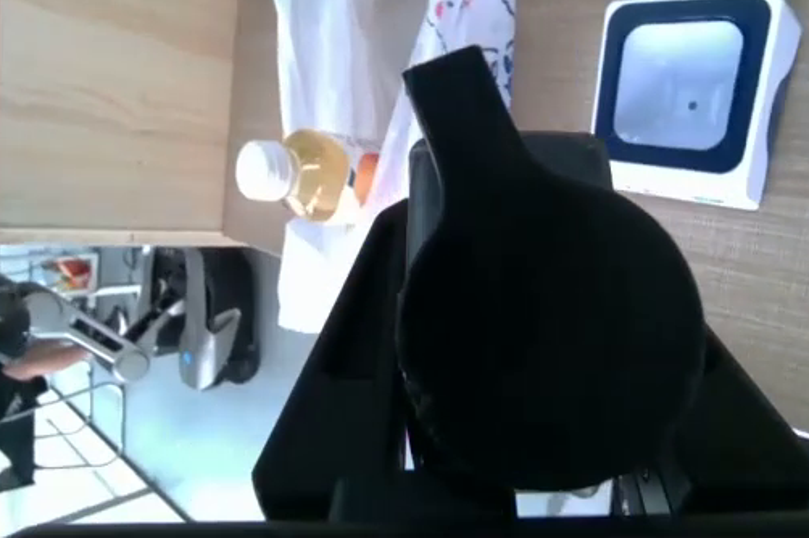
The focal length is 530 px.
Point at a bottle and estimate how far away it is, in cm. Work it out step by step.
Location: (308, 169)
Endpoints: (294, 211), (314, 130)
Span in pixels = sqrt((314 - 294)**2 + (211 - 130)**2) = 83 px
Real span ~ 6.0 cm
Depth = focal length * real span / span in pixels = 530 * 6.0 / 83 = 38.3 cm
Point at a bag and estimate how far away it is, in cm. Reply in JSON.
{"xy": [376, 13], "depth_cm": 46.9}
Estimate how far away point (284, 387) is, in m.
1.802
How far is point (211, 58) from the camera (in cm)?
66.5
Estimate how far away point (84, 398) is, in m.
2.831
